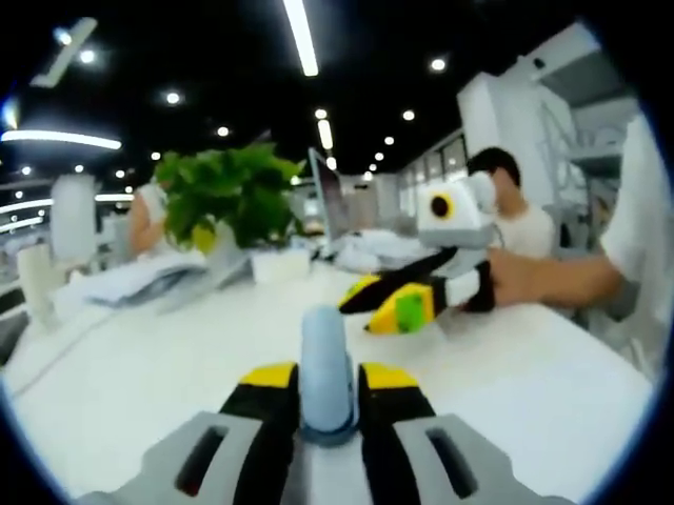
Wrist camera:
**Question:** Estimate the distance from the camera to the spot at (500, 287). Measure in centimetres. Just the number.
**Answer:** 20.0

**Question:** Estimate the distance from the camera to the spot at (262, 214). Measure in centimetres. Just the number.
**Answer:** 35.5

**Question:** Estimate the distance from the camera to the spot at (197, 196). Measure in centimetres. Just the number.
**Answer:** 31.3

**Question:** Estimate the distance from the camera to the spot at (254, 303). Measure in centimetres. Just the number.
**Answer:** 27.7

